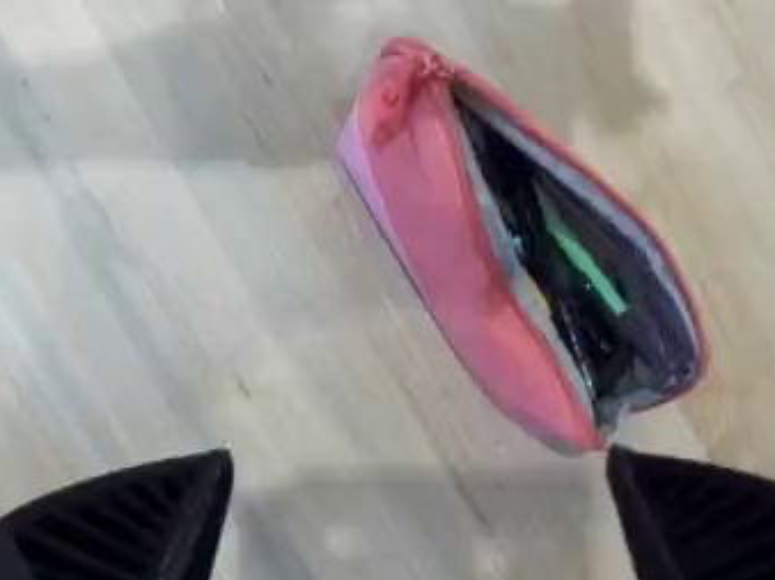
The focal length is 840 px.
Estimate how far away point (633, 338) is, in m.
0.44
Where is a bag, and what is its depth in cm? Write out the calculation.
Position in the image: (514, 191)
Endpoints: (381, 53), (640, 409)
Apparent size = √((640 - 381)² + (409 - 53)²) = 440 px
Actual size ≈ 22.5 cm
Distance = focal length × actual size / apparent size = 840 × 22.5 / 440 = 43.0 cm
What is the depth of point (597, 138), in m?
0.48
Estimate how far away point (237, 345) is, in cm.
46.4
